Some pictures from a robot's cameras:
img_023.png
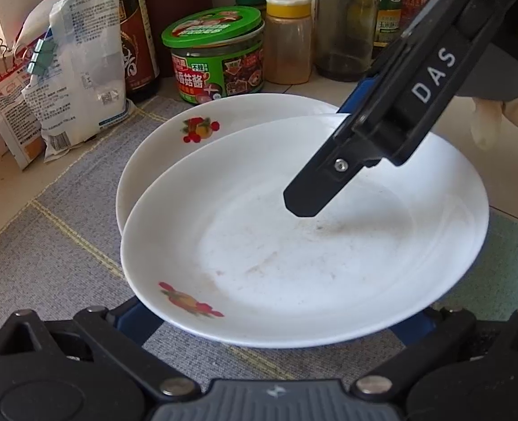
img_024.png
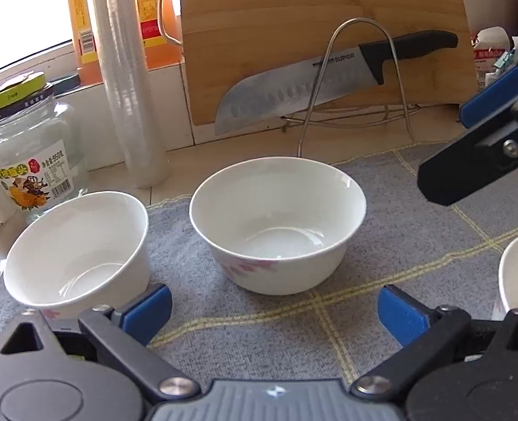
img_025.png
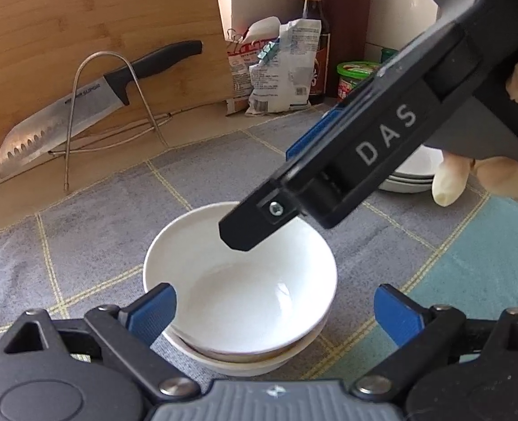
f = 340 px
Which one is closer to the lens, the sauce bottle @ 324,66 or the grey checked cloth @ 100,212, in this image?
grey checked cloth
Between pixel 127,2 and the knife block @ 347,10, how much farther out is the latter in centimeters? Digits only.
16.5
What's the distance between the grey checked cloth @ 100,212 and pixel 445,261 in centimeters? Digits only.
34.4
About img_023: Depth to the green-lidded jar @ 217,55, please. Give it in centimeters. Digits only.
27.9
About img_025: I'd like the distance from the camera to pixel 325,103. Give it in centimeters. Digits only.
56.0
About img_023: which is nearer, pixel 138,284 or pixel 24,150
pixel 138,284
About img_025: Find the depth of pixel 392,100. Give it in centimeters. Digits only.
8.5
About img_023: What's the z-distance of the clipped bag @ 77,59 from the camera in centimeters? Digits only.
25.4
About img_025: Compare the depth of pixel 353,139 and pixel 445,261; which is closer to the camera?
pixel 353,139
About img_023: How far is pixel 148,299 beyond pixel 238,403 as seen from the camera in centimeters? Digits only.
5.0
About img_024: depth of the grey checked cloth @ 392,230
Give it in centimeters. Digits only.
24.5
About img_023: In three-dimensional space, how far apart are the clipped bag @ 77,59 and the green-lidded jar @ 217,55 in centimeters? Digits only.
13.3
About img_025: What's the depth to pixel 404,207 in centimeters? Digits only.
33.6
